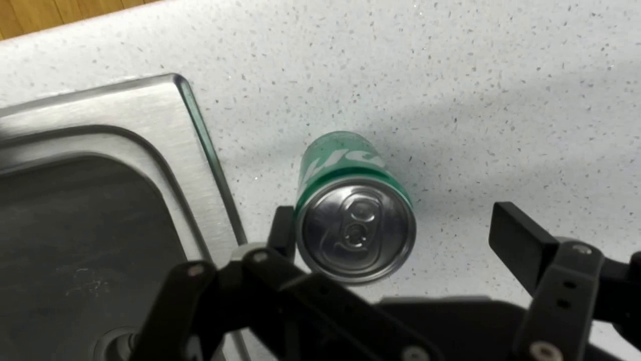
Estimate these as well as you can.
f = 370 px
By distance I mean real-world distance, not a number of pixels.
point-to-point distance pixel (470,218)–pixel (412,155) - 7 centimeters
estimated depth of pixel (523,279) - 13 centimeters
pixel (288,269) range from camera - 11 centimeters
